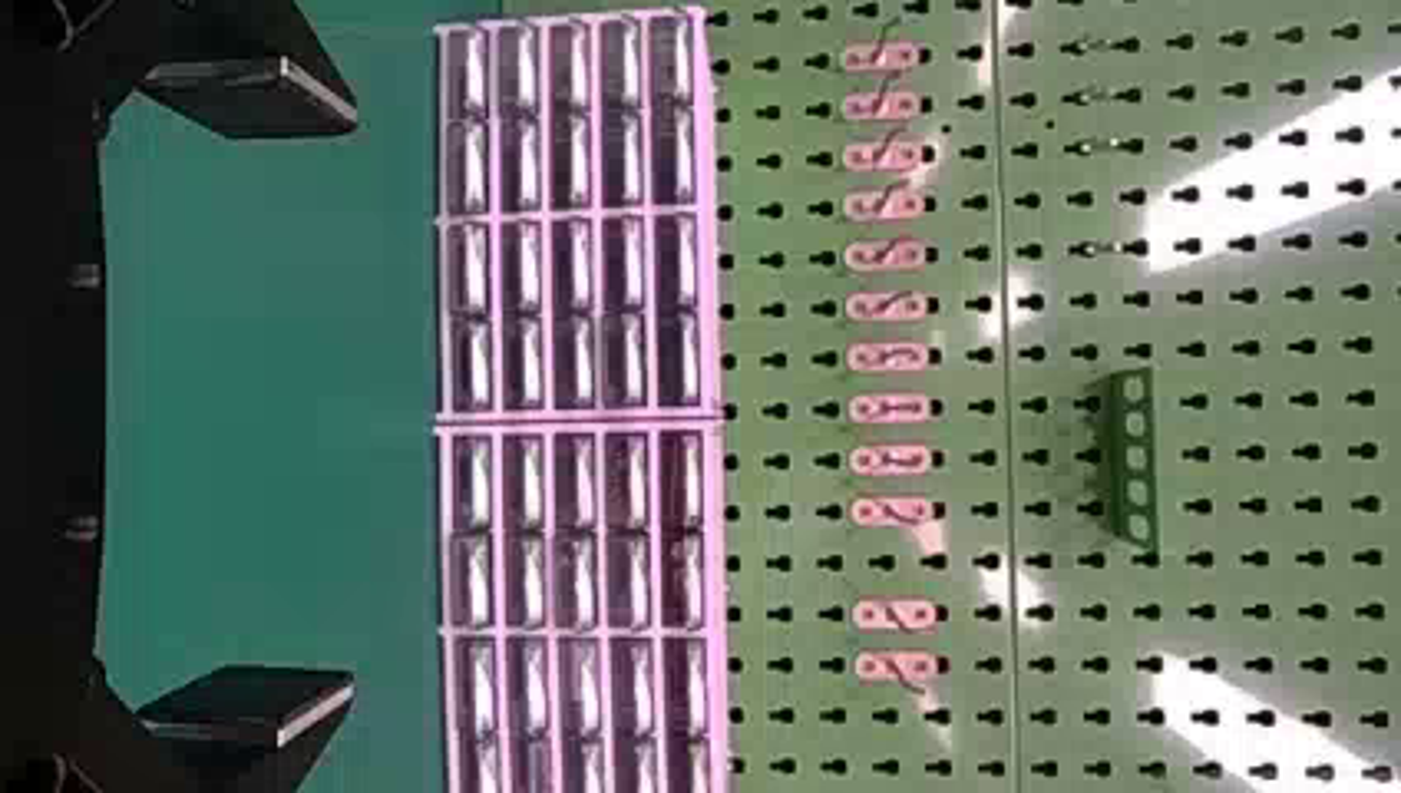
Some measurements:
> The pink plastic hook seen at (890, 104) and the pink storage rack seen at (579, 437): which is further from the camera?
pink plastic hook
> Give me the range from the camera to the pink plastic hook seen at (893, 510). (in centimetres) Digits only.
69.2
